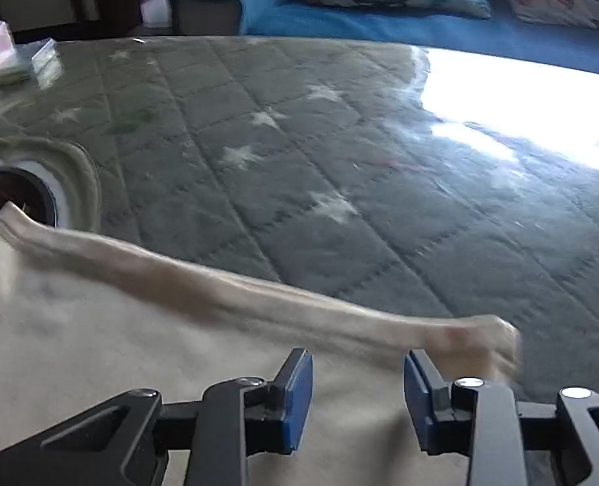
### Which is nearest the camera out of point 116,10 and point 34,151?
Point 34,151

### What distance is there between point 237,179 and point 349,272?
~9.1 cm

### Range to point 237,179?
~26.4 cm

### Depth to point 349,272, please.
~21.0 cm

### Give me the direct distance from point 312,19 to point 34,151.
~111.8 cm

### Which one's nearer, point 312,19 or point 21,35?
Point 312,19

